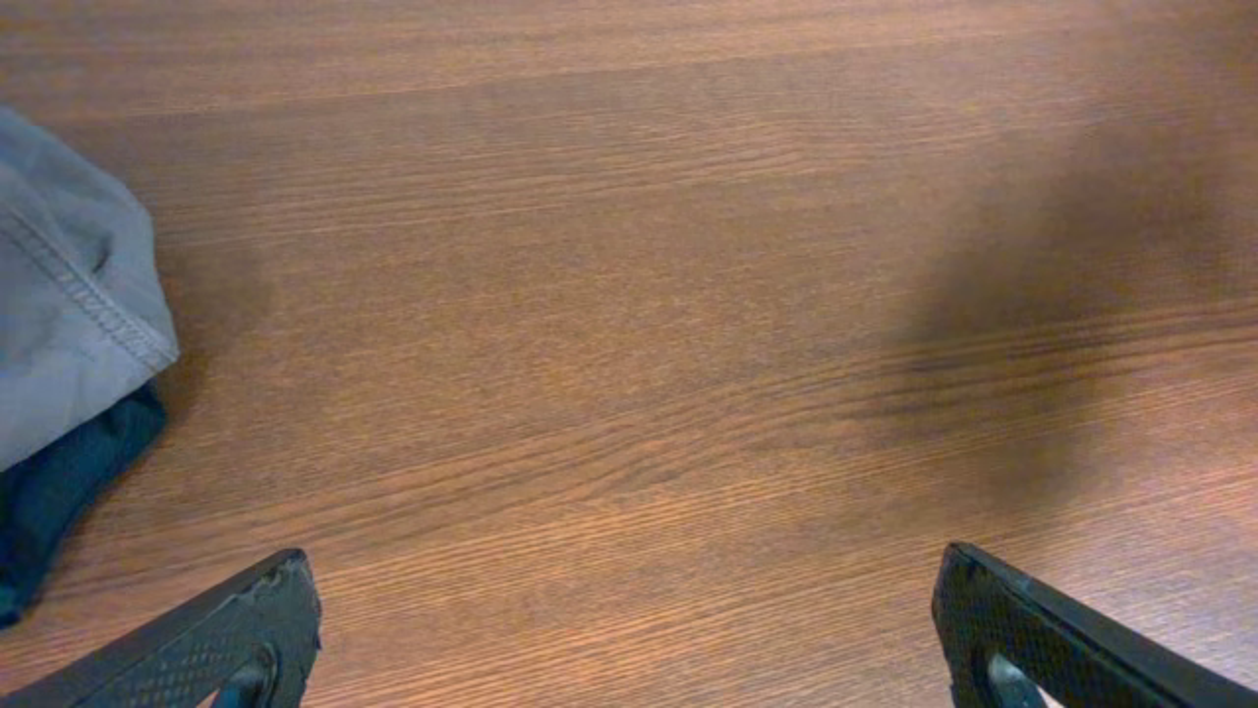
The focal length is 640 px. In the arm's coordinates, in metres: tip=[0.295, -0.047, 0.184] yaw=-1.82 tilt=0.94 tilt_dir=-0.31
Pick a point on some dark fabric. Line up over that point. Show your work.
Dark fabric: at (54, 482)
Spot straight below the gripper: (586, 649)
Gap right in the picture: about -0.216 m
Gap up in the picture: about 0.055 m
Picture right, in the arm's axes = (cos(yaw), sin(yaw)) = (cos(-1.82), sin(-1.82)) = (-0.247, -0.969)
Picture up, in the arm's axes = (-sin(yaw), cos(yaw)) = (0.969, -0.247)
Move = gap right * picture right + gap up * picture up = -0.216 * (-0.247, -0.969) + 0.055 * (0.969, -0.247) = (0.107, 0.196) m
Goal = tip + move = (0.295, -0.047) + (0.107, 0.196) = (0.402, 0.149) m
Distance to move = sqrt(0.107^2 + 0.196^2) = 0.223 m
Lined up to begin with (within 0.02 m)? 0.223 >= 0.02, so no
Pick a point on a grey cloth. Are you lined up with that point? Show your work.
Grey cloth: at (89, 345)
Spot straight below the gripper: (586, 649)
Gap right in the picture: about -0.201 m
Gap up in the picture: about 0.102 m
Picture right, in the arm's axes = (cos(yaw), sin(yaw)) = (cos(-1.82), sin(-1.82)) = (-0.247, -0.969)
Picture up, in the arm's axes = (-sin(yaw), cos(yaw)) = (0.969, -0.247)
Move = gap right * picture right + gap up * picture up = -0.201 * (-0.247, -0.969) + 0.102 * (0.969, -0.247) = (0.148, 0.170) m
Goal = tip + move = (0.295, -0.047) + (0.148, 0.170) = (0.443, 0.123) m
Distance to move = sqrt(0.148^2 + 0.170^2) = 0.225 m
Lined up (within 0.02 m)? 0.225 >= 0.02, so no
